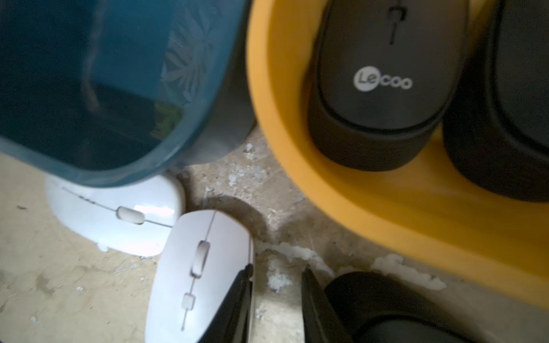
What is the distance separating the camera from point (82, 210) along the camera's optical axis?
11.6cm

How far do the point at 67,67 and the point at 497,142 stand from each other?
24.4cm

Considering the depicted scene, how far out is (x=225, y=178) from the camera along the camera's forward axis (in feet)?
0.417

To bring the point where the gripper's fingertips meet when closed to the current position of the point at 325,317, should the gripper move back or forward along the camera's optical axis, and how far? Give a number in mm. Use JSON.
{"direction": "back", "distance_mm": 29}

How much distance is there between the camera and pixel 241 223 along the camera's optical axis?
0.113 m

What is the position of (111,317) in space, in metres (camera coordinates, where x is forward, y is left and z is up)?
(0.148, 0.124, -0.105)

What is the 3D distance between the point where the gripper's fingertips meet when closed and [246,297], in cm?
1.5

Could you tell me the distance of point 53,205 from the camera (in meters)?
0.125

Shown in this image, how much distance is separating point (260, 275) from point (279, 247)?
0.021 metres

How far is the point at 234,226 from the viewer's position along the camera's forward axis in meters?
0.109

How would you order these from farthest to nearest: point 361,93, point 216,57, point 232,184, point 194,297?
1. point 232,184
2. point 194,297
3. point 361,93
4. point 216,57

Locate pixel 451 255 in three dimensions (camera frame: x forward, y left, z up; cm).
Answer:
(4.2, -3.9, -1.7)

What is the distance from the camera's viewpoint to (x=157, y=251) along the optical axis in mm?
123

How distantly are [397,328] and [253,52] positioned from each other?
4.38 inches

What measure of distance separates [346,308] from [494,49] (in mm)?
117

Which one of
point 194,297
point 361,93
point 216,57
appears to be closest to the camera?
point 216,57

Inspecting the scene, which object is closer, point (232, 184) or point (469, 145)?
point (469, 145)

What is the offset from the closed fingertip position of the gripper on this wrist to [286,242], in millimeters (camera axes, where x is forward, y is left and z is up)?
(23, -7, 10)

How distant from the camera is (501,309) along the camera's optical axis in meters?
0.094

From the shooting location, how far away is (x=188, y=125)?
0.057m

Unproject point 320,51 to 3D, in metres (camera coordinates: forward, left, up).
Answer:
(0.085, -0.021, 0.049)

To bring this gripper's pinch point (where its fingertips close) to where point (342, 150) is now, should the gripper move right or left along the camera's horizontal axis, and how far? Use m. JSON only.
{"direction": "right", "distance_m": 0.031}

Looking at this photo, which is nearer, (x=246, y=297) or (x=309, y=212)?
(x=246, y=297)

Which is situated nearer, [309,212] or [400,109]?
[400,109]

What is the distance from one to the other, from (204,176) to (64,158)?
67mm

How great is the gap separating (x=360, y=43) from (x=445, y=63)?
32 mm

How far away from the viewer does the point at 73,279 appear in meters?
0.157
